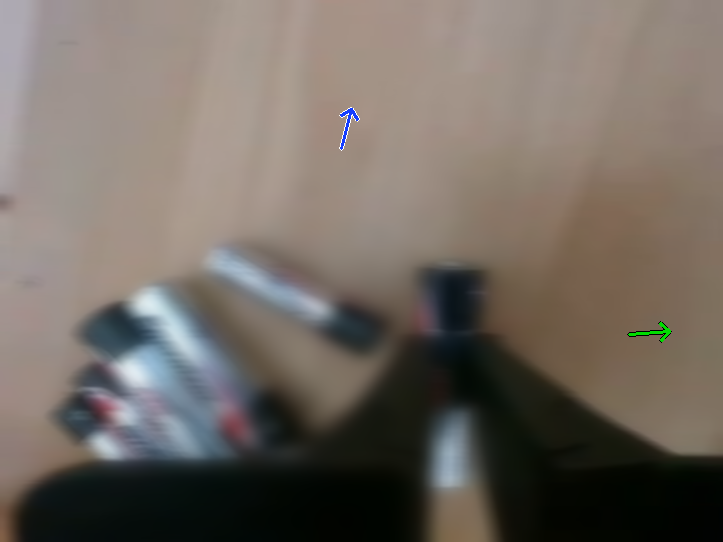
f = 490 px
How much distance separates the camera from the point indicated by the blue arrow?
approximately 3.8 inches

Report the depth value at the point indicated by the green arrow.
approximately 3.4 inches

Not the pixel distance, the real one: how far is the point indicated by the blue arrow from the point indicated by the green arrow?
approximately 3.0 inches

